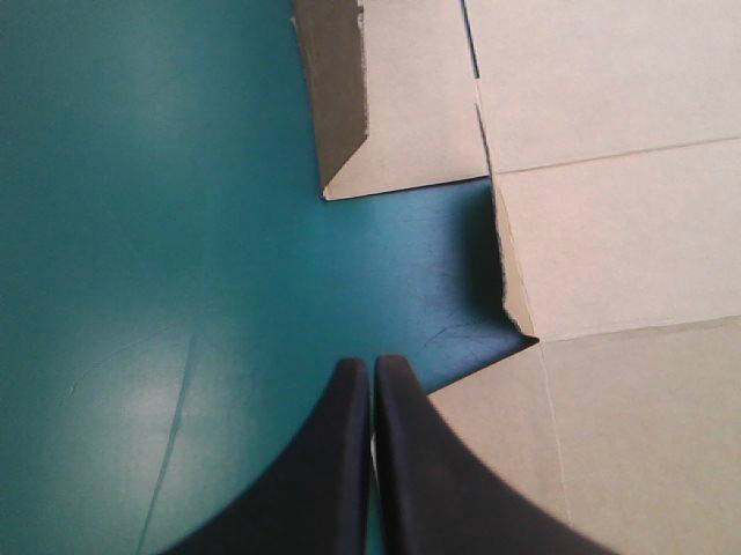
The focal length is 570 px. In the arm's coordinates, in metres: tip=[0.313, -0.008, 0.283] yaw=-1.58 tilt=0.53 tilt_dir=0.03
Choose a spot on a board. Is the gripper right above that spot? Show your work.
Board: at (602, 230)
Going straight down, the gripper lands at: (378, 363)
Gap right in the image ≈ 0.129 m
Gap up in the image ≈ 0.072 m
Image right, in the arm's axes = (cos(yaw), sin(yaw)) = (cos(-1.58), sin(-1.58)) = (-0.009, -1.000)
Image up, in the arm's axes = (-sin(yaw), cos(yaw)) = (1.000, -0.009)
Move = gap right × image right + gap up × image up = 0.129 × (-0.009, -1.000) + 0.072 × (1.000, -0.009) = (0.071, -0.130) m
New position = tip + move = (0.313, -0.008) + (0.071, -0.130) = (0.384, -0.138) m
Distance to move = √(0.071² + (-0.130)²) = 0.148 m
Lined up (within 0.02 m)? 0.148 ≥ 0.02, so no
